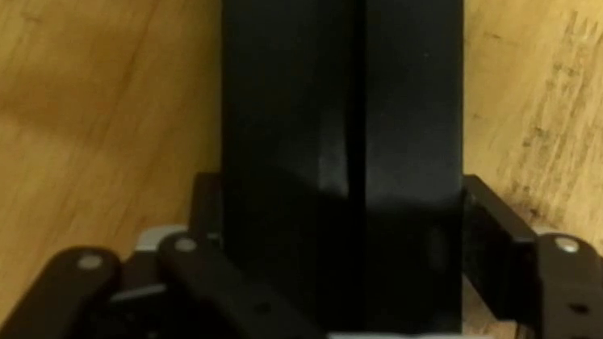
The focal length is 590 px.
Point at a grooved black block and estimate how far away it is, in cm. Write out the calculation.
Pixel: (412, 72)
Endpoints: (223, 81), (461, 81)
Apparent span = 461 - 223 = 238 px
Actual span ≈ 5.9 cm
Depth = focal length * actual span / apparent span = 590 * 5.9 / 238 = 14.6 cm
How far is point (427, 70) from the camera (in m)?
0.146
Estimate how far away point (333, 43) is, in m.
0.155
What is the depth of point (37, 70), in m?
0.168
